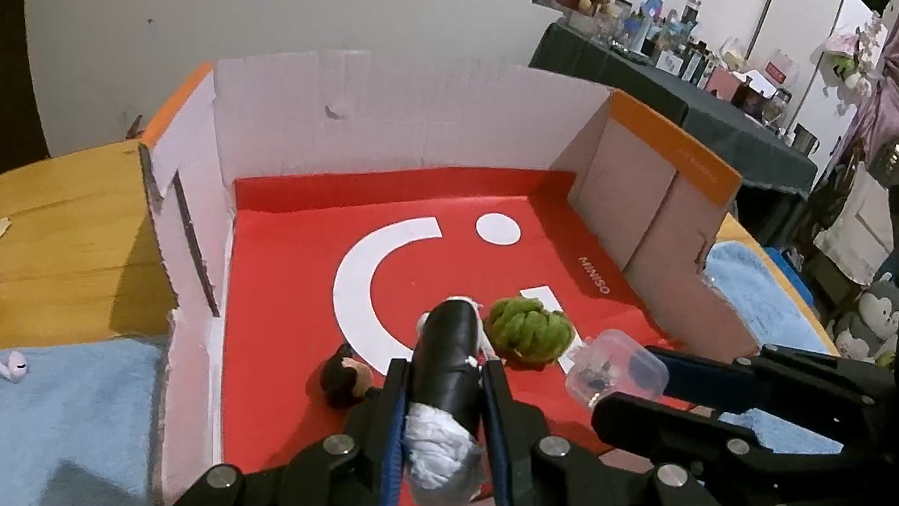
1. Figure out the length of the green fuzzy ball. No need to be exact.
43 mm
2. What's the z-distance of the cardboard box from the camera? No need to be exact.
235 mm
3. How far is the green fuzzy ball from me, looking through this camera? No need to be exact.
186 mm
